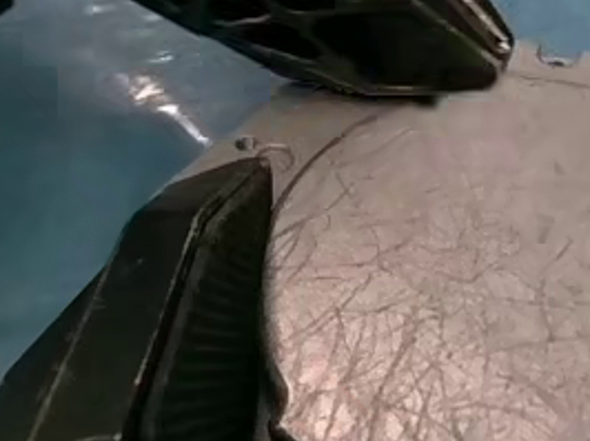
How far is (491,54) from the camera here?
103 millimetres

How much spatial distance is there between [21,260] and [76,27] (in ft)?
0.19

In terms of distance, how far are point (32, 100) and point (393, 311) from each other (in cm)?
11.2

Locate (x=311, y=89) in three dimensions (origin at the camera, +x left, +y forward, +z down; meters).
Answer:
(-0.002, 0.112, -0.017)

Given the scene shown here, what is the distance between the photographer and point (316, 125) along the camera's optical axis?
107mm

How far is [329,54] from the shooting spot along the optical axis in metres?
0.11

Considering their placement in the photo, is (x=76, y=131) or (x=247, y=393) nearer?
(x=247, y=393)

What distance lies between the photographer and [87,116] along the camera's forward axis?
171 mm

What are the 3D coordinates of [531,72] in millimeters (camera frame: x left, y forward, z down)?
(-30, 107, -19)

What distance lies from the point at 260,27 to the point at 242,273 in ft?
0.12

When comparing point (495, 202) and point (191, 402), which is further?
point (495, 202)

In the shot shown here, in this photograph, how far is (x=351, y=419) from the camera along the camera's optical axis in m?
0.08

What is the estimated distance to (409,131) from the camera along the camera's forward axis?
0.333ft

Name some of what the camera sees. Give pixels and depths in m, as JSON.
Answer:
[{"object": "lid", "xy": [515, 315], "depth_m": 0.084}]

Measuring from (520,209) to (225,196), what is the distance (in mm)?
31

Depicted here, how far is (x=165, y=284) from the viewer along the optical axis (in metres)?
0.07

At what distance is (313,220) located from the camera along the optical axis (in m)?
0.10

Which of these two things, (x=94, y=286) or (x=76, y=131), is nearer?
(x=94, y=286)
